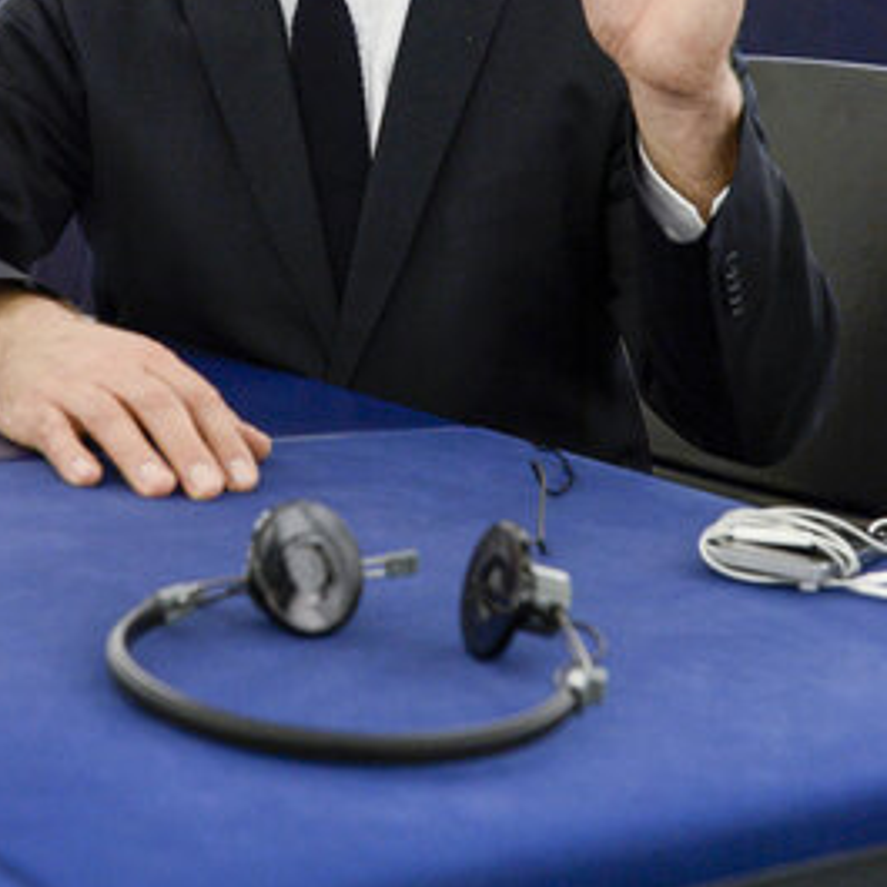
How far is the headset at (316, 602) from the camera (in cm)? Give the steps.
Opposite edges: (112, 627), (608, 680)
Real span ≈ 18.0 cm
Span in the image = √((608 − 112)² + (680 − 627)²) = 499 px
Focal length ≈ 2350 px
Depth = focal length × real span ÷ span in the image = 2350 × 18.0 ÷ 499 = 84.8 cm
